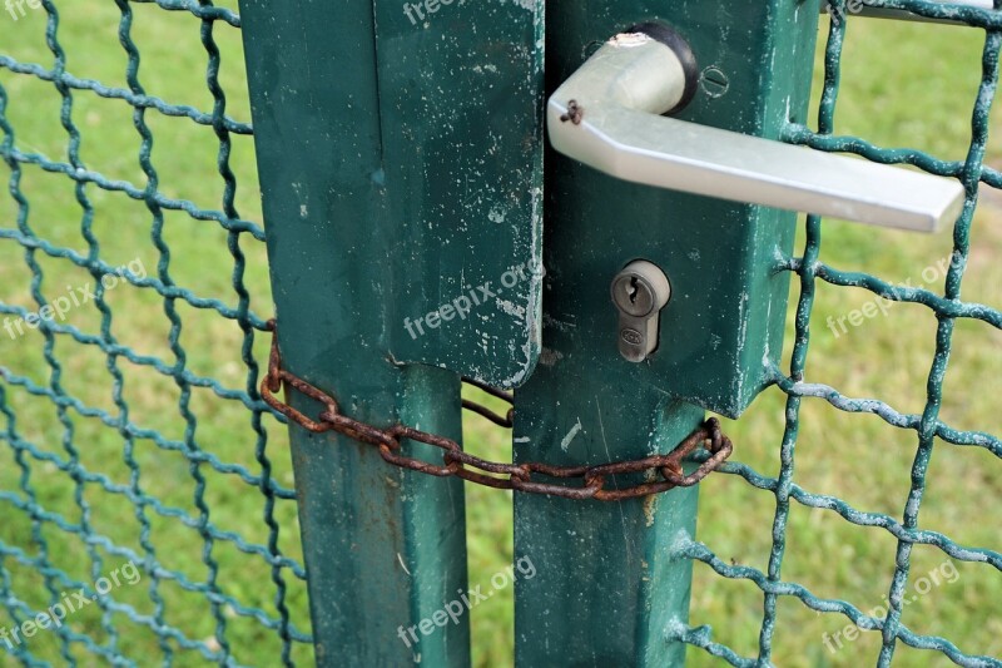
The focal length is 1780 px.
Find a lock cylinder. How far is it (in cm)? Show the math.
Position in the image: (639, 307)
Edge pixels: (635, 362), (644, 260)
Span in pixels = √((644 − 635)² + (362 − 260)²) = 102 px
Real span ≈ 3.3 cm
Distance from the camera = focal length × real span / span in pixels = 1780 × 3.3 / 102 = 57.6 cm
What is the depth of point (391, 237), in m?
0.60
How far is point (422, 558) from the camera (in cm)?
68.2
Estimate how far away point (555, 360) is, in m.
0.61
